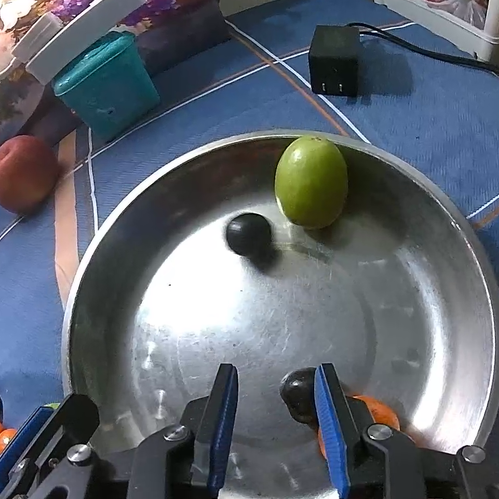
Prompt: how wide is the green fruit, more than 7 cm? Answer yes or no.
Response: no

Prompt: please estimate depth for the steel bowl
Give it in centimetres. Number only.
Response: 16.6

